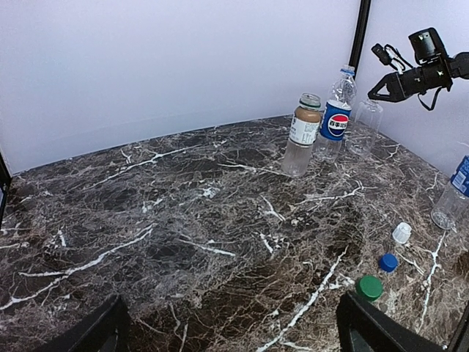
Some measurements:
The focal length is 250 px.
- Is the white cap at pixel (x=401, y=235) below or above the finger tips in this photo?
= above
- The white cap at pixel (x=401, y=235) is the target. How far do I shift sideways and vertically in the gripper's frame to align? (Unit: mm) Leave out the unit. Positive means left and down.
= (-303, 156)
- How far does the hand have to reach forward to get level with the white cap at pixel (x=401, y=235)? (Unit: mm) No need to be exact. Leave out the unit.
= 232
